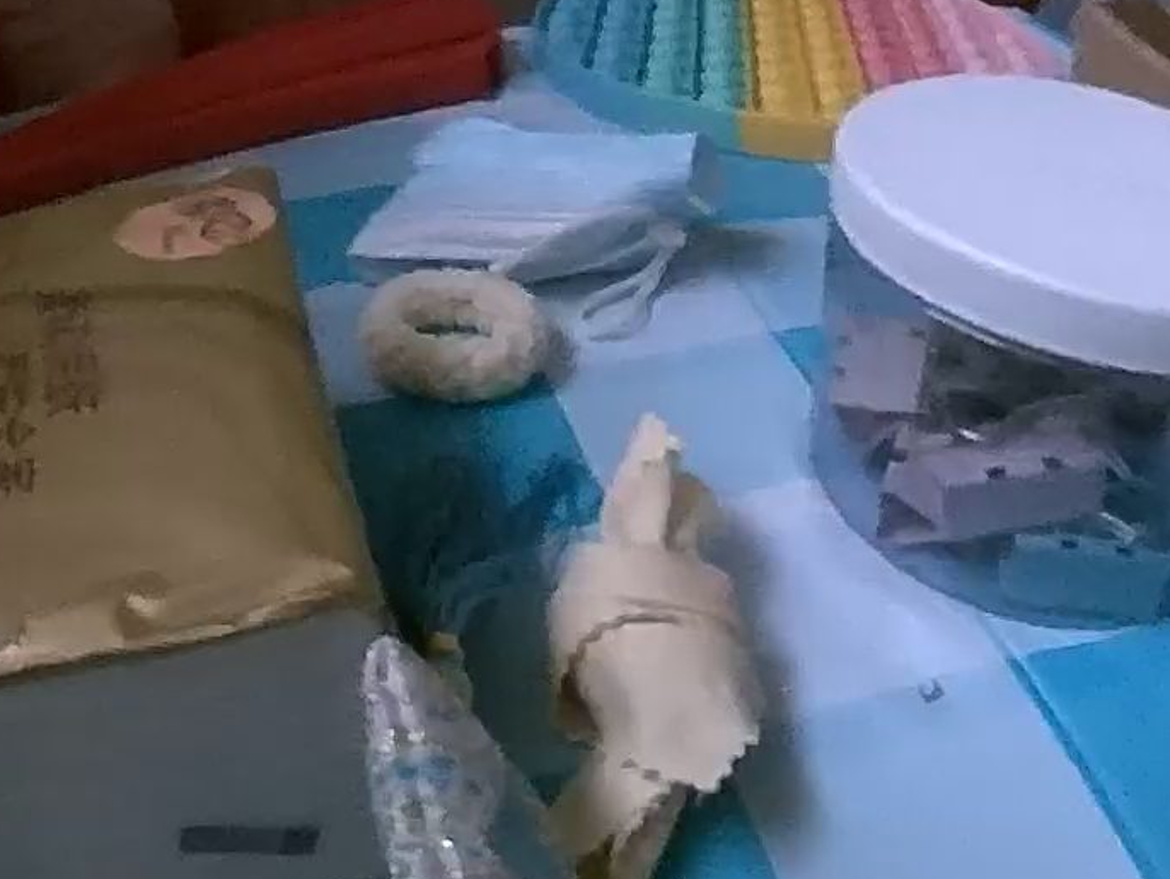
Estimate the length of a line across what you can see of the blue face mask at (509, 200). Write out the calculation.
Real span ≈ 6.9 cm
Edges: (411, 175), (679, 244)
Apparent span = √((679 - 411)² + (244 - 175)²) = 277 px
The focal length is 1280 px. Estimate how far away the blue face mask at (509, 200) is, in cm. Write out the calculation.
Depth = focal length × real span / apparent span = 1280 × 6.9 / 277 = 31.9 cm
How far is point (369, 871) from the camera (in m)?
0.182
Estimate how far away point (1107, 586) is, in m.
0.209
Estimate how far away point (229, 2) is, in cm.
55.9
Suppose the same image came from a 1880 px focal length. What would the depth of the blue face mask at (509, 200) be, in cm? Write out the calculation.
Depth = focal length × real span / apparent span = 1880 × 6.9 / 277 = 46.8 cm
